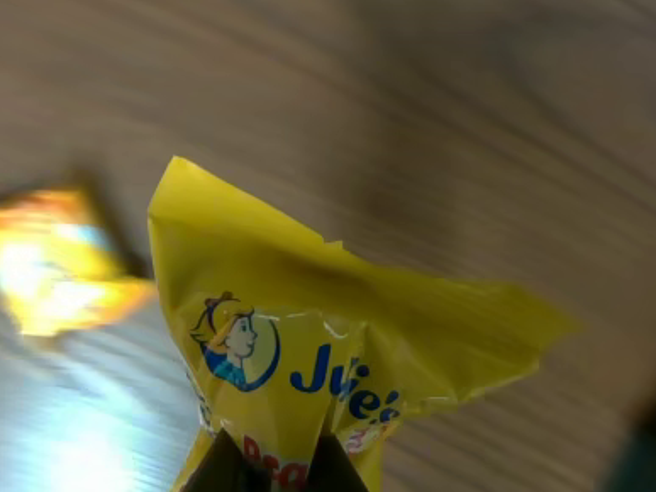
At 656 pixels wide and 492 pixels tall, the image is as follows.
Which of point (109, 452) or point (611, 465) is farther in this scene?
point (611, 465)

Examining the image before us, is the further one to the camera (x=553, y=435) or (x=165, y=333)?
(x=553, y=435)

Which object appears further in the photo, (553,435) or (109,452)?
(553,435)

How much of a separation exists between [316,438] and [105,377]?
0.231 m

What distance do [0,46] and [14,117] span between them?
3.6 cm

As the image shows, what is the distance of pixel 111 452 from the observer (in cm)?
28.0

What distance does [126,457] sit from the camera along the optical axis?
0.923 ft

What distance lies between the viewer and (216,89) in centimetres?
27.9

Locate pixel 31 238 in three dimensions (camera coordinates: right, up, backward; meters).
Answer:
(-0.140, 0.004, -0.247)

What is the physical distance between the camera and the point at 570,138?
30.5cm

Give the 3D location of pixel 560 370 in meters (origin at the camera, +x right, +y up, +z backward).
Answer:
(0.125, -0.068, -0.310)

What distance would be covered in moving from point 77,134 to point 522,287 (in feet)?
0.810

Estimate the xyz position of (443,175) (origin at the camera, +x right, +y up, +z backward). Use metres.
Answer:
(0.059, 0.037, -0.297)

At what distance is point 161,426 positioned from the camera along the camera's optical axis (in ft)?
0.928

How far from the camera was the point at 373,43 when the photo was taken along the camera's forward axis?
0.289 metres

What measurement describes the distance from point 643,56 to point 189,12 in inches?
9.40

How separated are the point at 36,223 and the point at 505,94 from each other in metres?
0.245

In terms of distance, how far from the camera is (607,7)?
0.999 feet

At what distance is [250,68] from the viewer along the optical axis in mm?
281

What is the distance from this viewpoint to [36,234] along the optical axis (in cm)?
24.7

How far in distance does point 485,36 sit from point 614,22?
2.72 inches
